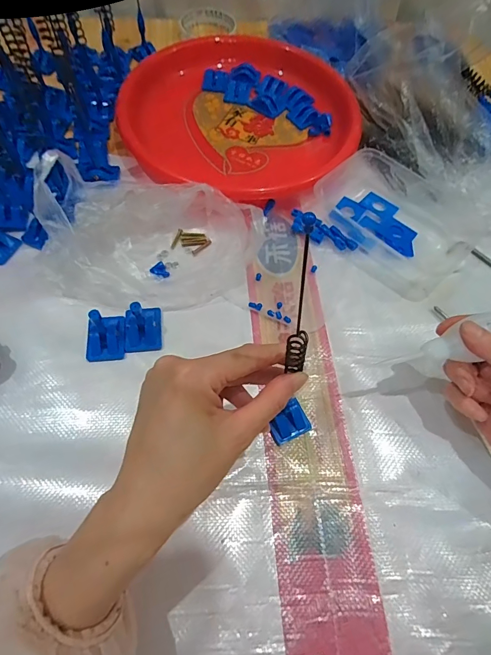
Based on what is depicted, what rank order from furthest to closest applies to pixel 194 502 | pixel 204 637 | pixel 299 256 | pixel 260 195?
1. pixel 260 195
2. pixel 299 256
3. pixel 204 637
4. pixel 194 502

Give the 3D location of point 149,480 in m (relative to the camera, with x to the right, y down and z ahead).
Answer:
(-0.052, 0.083, 0.210)

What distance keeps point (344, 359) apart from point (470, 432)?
128mm

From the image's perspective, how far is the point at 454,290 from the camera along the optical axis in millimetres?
415

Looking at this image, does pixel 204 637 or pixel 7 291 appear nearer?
pixel 204 637

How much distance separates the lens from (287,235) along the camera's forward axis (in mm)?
438

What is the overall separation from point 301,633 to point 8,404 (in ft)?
0.970

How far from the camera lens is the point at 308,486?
0.320m

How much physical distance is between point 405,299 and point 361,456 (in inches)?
6.81

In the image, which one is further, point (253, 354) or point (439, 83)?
point (439, 83)

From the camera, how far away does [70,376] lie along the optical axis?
1.170 feet

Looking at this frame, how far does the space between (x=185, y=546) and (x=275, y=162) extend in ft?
1.412

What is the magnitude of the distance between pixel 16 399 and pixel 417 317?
391mm

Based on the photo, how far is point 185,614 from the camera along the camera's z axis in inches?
10.69

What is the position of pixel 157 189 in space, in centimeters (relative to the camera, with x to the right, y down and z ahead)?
(-9.1, -14.2, 39.8)

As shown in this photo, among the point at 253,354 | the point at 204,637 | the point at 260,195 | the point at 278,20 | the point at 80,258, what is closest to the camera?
the point at 253,354

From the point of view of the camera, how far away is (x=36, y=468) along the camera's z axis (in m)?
0.316

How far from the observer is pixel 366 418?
0.347 metres

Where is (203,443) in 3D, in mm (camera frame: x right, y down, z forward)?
(-24, 65, 216)

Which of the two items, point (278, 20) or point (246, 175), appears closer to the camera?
point (246, 175)

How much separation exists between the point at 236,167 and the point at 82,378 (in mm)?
311

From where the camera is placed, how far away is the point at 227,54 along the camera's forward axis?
50.2cm

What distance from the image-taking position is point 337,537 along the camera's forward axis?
302mm
